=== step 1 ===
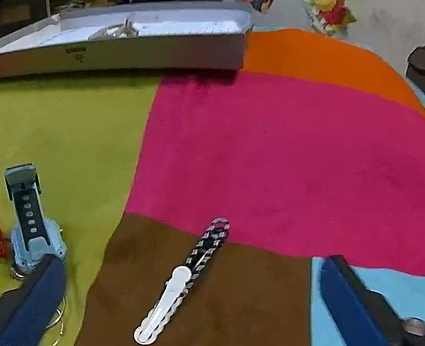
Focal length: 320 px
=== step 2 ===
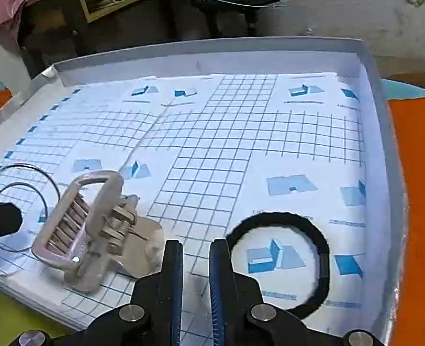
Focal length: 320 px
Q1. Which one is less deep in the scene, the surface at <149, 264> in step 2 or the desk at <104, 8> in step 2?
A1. It looks like the surface at <149, 264> in step 2 is nearer.

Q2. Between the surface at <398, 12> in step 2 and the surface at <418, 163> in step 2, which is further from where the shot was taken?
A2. The surface at <398, 12> in step 2 lies farther out.

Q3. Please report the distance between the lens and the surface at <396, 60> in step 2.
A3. The camera is 1607 mm from the surface at <396, 60> in step 2.

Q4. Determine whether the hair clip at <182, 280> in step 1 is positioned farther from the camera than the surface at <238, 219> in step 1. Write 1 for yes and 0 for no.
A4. 0

